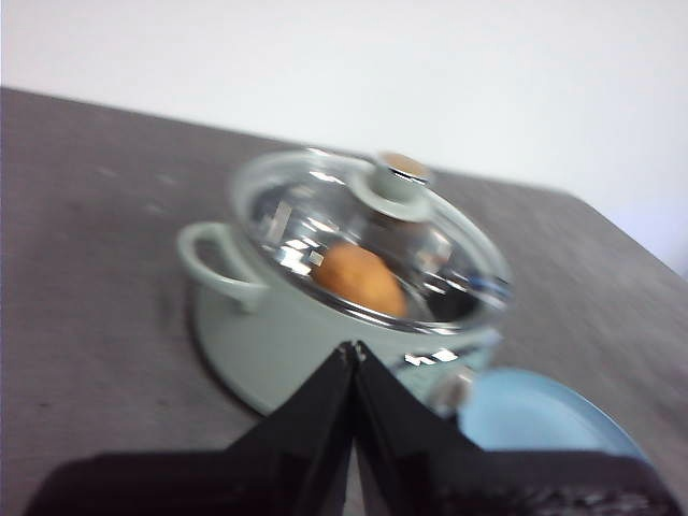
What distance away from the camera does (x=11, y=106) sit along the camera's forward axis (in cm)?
61.7

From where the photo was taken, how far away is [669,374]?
637mm

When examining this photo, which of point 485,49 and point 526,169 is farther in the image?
point 526,169

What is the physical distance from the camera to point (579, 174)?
1.141 metres

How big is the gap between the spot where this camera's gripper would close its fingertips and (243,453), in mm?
76

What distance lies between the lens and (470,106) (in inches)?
36.67

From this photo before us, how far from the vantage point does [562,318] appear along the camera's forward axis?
0.664 metres

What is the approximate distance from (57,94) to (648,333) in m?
0.912

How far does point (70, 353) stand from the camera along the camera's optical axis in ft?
1.184

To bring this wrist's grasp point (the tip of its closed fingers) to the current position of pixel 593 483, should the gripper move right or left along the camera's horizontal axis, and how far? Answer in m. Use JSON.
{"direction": "right", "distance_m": 0.026}

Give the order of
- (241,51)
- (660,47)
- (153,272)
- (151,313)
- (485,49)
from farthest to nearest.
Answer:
(660,47)
(485,49)
(241,51)
(153,272)
(151,313)

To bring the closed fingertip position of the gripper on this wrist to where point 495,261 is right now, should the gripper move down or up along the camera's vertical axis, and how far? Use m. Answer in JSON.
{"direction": "up", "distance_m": 0.024}

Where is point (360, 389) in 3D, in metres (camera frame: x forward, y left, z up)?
(0.103, -0.002, -0.028)

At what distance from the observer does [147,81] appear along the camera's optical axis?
71.9cm

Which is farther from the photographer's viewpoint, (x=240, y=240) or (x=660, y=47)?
(x=660, y=47)

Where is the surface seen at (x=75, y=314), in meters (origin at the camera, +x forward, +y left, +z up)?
(0.391, 0.220, -0.044)

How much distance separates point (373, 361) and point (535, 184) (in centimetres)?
109.7

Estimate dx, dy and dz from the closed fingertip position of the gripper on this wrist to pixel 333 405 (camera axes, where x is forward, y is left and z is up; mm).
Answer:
(-38, 3, -2)

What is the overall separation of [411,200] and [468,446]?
0.293 meters

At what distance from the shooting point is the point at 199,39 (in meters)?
0.706

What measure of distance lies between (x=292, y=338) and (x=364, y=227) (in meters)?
0.121

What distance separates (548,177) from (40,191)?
0.990m

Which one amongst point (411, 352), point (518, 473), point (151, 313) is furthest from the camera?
point (151, 313)

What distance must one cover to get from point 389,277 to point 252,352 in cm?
12.7

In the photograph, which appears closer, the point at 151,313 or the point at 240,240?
the point at 240,240

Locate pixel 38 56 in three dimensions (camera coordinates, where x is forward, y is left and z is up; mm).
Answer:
(652, 419, 270)

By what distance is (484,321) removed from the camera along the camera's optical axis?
1.116 feet
